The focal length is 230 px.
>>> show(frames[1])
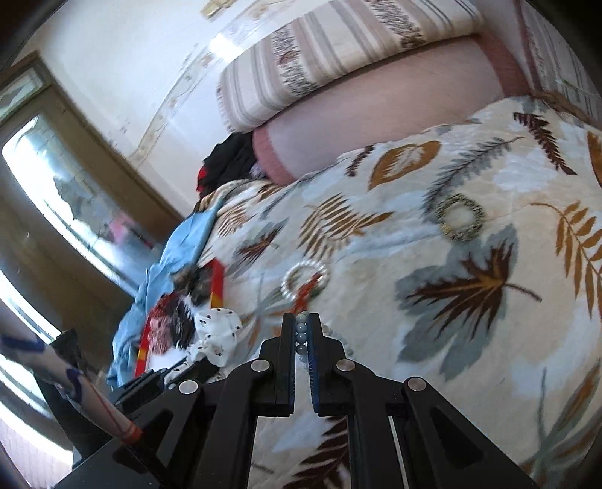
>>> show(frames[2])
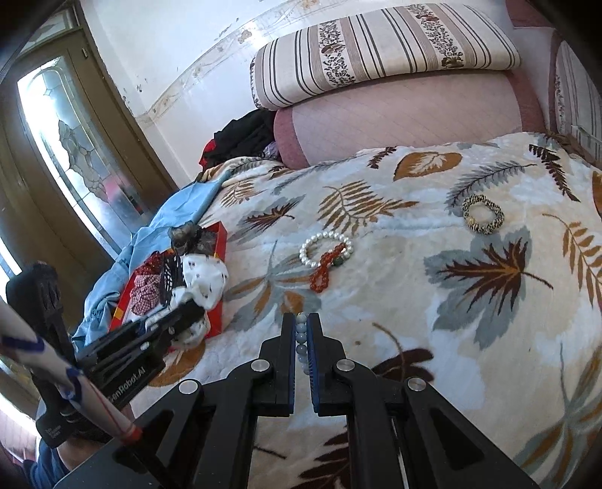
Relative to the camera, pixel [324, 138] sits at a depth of 0.550 m.
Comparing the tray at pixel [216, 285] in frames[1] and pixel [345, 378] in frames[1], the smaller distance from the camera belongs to pixel [345, 378] in frames[1].
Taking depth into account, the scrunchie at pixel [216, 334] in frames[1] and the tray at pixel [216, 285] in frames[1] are 0.246 m apart.
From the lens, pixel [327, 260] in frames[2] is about 0.274 m away.
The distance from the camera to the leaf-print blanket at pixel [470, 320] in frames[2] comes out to 0.152 m.
